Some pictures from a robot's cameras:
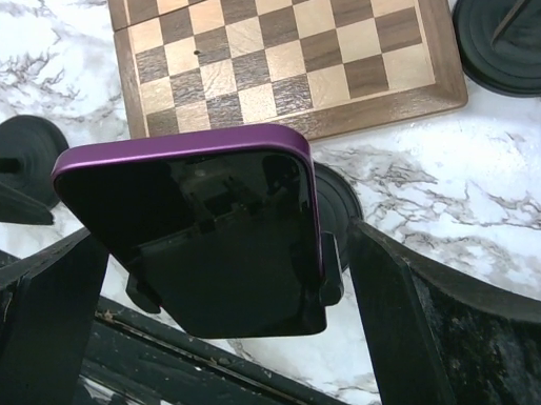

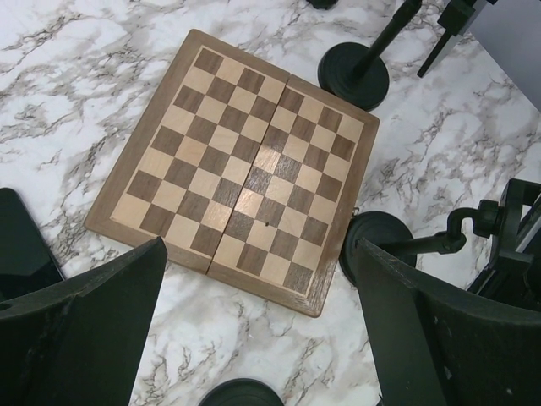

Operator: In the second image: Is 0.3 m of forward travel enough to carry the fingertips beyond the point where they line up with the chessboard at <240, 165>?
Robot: yes
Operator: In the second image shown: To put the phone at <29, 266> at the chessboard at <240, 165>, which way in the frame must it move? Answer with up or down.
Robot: up
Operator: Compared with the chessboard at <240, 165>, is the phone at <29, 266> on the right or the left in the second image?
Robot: left
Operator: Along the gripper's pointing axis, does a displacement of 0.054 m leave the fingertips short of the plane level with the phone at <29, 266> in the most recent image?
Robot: yes
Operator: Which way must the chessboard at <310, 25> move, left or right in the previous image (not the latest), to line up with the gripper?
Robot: left
